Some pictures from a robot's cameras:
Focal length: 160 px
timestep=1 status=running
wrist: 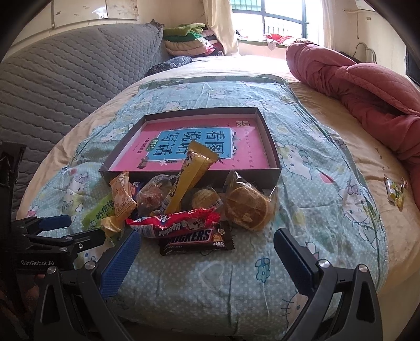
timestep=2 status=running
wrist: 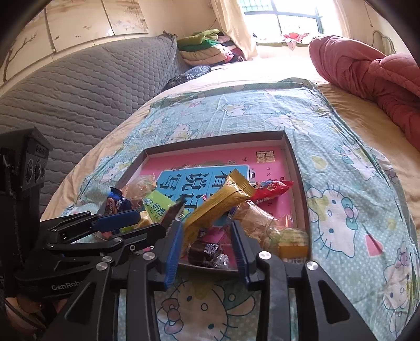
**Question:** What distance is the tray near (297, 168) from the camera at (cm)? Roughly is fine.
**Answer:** 18 cm

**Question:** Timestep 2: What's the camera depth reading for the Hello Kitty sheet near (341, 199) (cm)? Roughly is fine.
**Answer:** 16 cm

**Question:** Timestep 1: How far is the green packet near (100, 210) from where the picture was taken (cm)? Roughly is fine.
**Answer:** 20 cm

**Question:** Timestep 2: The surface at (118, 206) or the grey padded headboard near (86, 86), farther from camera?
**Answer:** the grey padded headboard near (86, 86)

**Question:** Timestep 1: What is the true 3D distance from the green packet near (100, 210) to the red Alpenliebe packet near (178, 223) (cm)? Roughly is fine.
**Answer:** 13 cm

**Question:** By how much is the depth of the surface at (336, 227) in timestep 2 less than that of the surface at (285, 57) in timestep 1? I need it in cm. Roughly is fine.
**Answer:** 173 cm

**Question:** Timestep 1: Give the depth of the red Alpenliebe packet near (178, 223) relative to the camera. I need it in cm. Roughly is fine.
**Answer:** 16 cm

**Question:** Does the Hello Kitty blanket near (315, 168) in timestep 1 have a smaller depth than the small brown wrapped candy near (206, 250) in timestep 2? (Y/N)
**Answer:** N

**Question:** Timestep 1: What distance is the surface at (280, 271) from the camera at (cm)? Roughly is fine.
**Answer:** 15 cm

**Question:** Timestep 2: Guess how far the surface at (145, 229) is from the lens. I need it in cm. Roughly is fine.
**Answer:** 13 cm

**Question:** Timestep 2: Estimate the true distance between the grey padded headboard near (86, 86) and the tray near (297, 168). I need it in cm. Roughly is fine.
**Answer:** 93 cm

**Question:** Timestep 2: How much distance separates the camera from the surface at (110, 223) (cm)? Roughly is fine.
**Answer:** 14 cm

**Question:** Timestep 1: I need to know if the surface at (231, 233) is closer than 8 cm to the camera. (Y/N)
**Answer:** N

